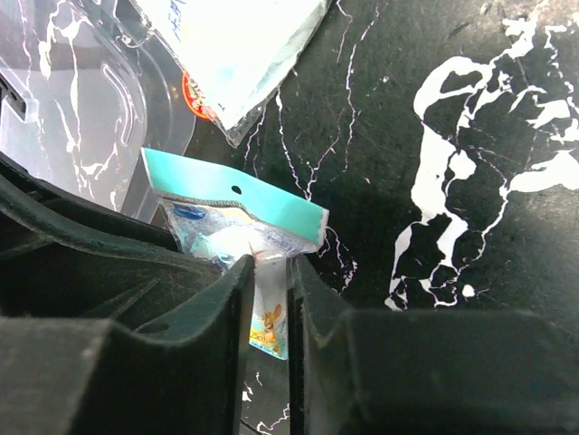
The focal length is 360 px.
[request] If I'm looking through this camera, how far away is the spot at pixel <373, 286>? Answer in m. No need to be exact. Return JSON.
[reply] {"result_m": 0.14}
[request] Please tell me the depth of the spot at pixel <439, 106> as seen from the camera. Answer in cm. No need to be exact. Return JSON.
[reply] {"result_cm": 11}
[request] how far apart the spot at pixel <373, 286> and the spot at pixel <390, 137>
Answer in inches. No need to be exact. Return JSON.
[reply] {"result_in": 2}
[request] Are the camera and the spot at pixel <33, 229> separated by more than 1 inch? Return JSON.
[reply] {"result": true}
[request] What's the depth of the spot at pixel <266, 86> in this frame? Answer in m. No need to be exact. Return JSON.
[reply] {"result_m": 0.12}
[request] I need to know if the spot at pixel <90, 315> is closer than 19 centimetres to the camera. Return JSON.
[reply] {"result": true}
